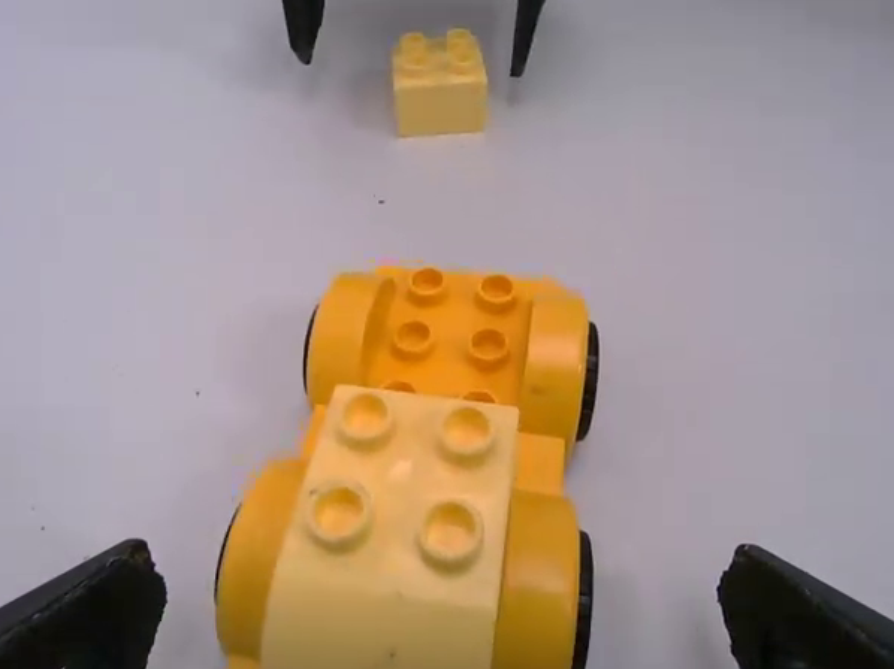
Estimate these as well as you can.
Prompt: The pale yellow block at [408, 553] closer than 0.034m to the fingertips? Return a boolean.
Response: true

